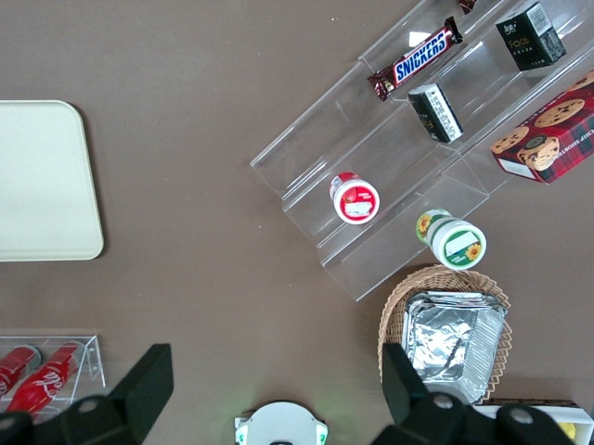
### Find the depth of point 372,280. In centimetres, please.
approximately 56.2 cm

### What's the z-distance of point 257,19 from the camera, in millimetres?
approximately 532 mm

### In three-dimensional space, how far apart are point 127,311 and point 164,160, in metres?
approximately 0.291 m

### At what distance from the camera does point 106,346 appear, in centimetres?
approximately 69.2 cm

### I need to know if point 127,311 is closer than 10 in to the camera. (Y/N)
N

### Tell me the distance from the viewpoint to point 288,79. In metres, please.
approximately 0.557 m

